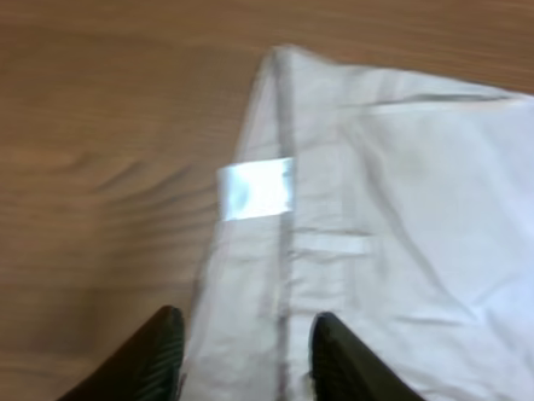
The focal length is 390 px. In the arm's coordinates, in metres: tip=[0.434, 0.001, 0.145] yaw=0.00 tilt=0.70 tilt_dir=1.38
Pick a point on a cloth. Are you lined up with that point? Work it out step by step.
Cloth: pixel (454, 239)
Going straight down, the gripper lands at: (208, 298)
Error right in the picture ≈ 0.173 m
Error up in the picture ≈ 0.040 m
Picture right, in the arm's axes = (cos(yaw), sin(yaw)) = (cos(0.00), sin(0.00)) = (1.000, 0.000)
Picture up, in the arm's axes = (-sin(yaw), cos(yaw)) = (0.000, 1.000)
Move = error right × picture right + error up × picture up = 0.173 × (1.000, 0.000) + 0.040 × (0.000, 1.000) = (0.173, 0.040) m
Target = tip + move = (0.434, 0.001) + (0.173, 0.040) = (0.607, 0.041) m
Length of the move = √(0.173² + 0.040²) = 0.178 m
Lined up (within 0.02 m)? 0.178 ≥ 0.02, so no
